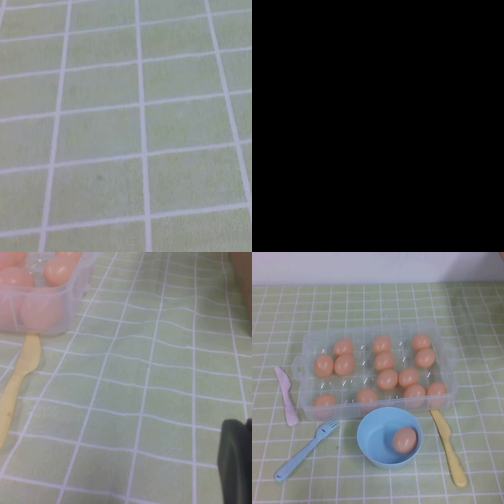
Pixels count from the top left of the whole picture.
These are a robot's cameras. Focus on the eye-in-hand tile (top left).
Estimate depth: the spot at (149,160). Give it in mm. 304
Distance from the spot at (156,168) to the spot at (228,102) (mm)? 60
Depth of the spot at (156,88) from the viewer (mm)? 343
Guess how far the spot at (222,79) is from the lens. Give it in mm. 339
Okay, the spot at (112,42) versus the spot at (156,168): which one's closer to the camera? spot at (156,168)
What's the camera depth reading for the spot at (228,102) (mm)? 324
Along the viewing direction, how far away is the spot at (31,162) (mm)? 316
